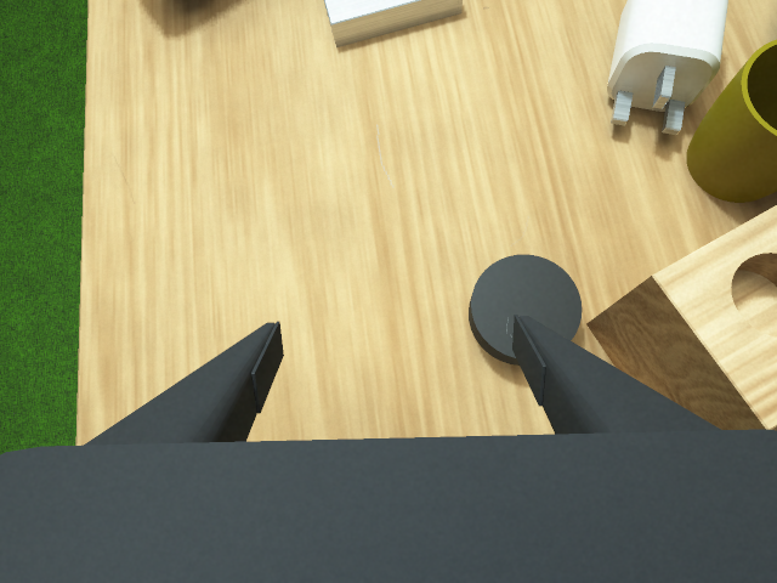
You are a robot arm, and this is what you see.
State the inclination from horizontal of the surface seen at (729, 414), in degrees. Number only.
90
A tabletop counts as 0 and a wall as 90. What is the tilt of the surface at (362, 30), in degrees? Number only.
90
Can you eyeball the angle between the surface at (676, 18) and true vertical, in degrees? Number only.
90
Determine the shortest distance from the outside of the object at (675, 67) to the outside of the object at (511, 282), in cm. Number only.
7.4
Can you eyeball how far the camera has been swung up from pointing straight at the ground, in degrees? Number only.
17
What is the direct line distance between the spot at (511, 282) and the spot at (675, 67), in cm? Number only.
11.0
